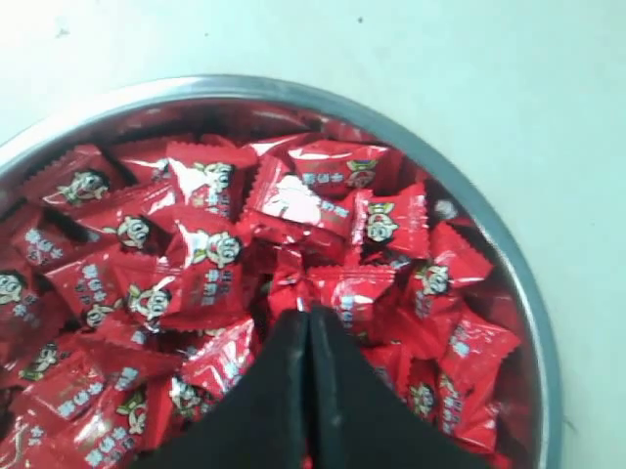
Say how far the spot at (227, 368) is from the spot at (59, 61). (in metres) Tell me briefly.
Answer:
Estimated: 0.14 m.
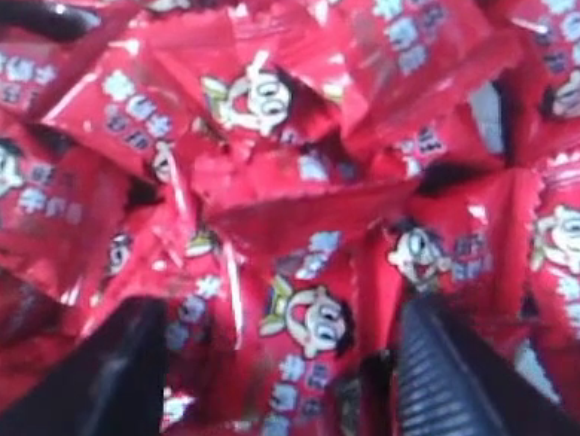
Say how far the spot at (476, 395) is from the spot at (371, 143). (in metres) Tell me briefly.
Answer:
Estimated: 0.04 m.
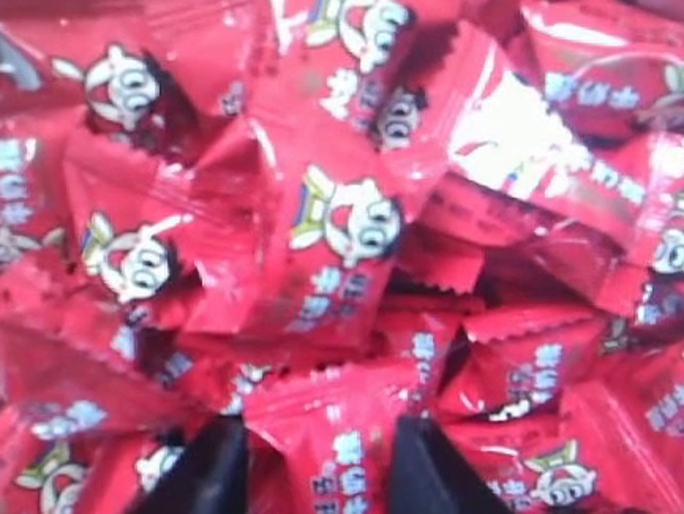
Say how far the spot at (43, 174) is from the spot at (141, 245). (in metres) Tell me briefly.
Answer:
Estimated: 0.02 m.
